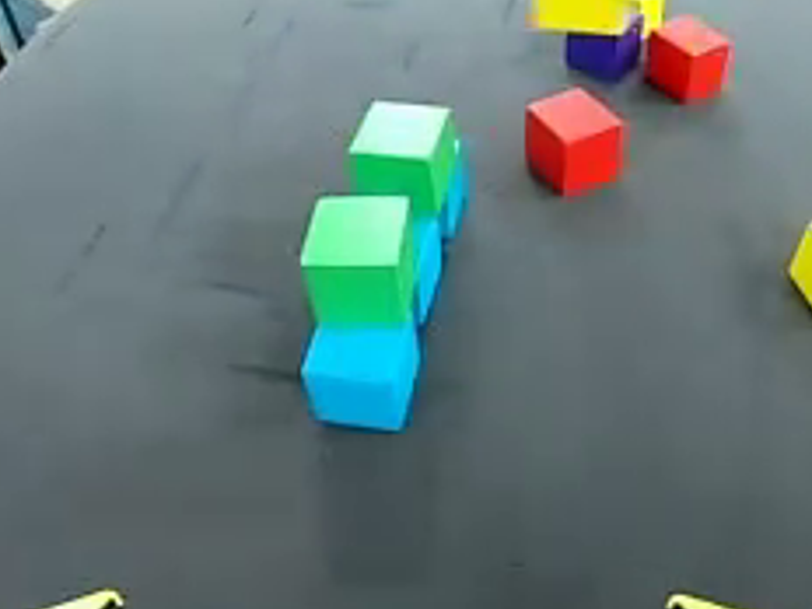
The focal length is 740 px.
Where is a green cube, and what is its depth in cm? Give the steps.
Pixel: (362, 253)
Opposite edges: (358, 197), (358, 327)
Span in the image = 327 − 197 = 130 px
Real span ≈ 4.1 cm
Depth = focal length × real span ÷ span in the image = 740 × 4.1 ÷ 130 = 23.3 cm
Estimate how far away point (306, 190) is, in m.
0.328
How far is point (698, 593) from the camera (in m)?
0.201
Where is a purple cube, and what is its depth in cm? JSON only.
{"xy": [603, 57], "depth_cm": 34.6}
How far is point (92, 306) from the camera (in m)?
0.301
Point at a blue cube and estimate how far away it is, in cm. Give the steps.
Pixel: (362, 372)
Opposite edges: (360, 330), (360, 425)
Span in the image = 425 − 330 = 95 px
Real span ≈ 3.2 cm
Depth = focal length × real span ÷ span in the image = 740 × 3.2 ÷ 95 = 24.9 cm
